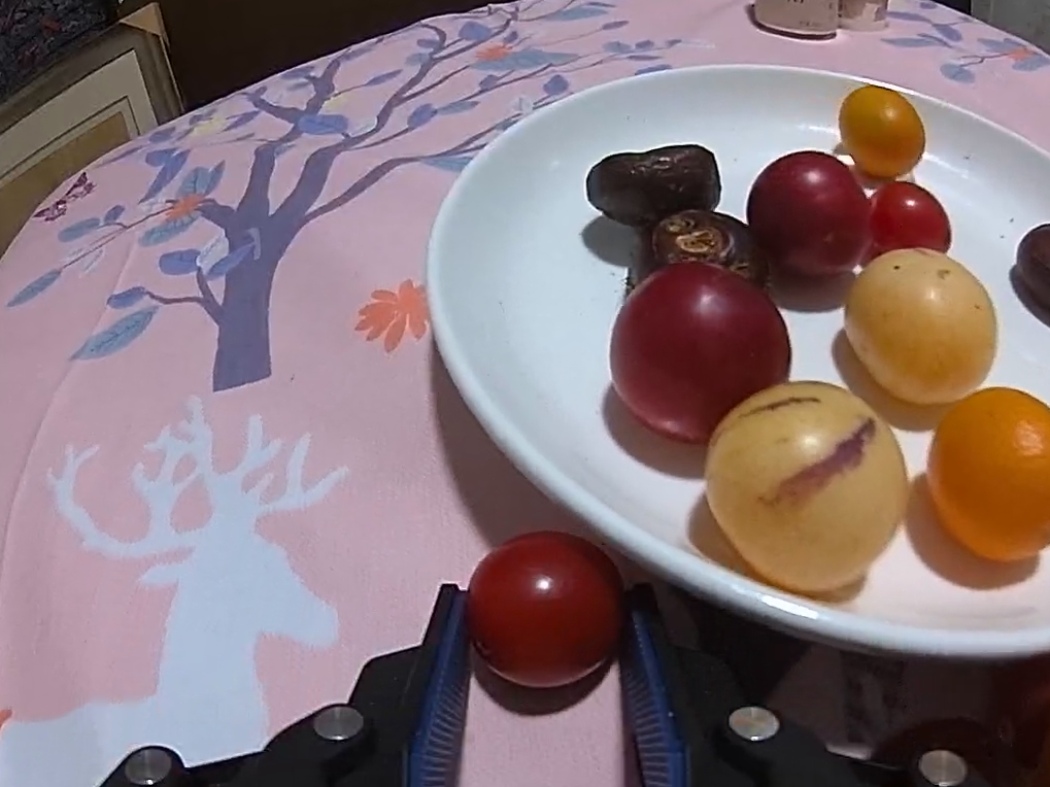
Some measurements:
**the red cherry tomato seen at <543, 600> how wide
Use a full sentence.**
A grasp on the red cherry tomato seen at <543, 600> requires a jaw opening of about 2.8 cm.

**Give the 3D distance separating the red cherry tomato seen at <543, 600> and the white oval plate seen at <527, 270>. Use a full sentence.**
The segment joining the red cherry tomato seen at <543, 600> and the white oval plate seen at <527, 270> has a length of 11.0 cm.

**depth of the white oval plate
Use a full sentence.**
The z-distance from the camera to the white oval plate is 18.4 cm.

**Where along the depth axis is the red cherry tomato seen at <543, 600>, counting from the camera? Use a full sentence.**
Relative to the camera, the red cherry tomato seen at <543, 600> sits at a depth of 10.8 cm.

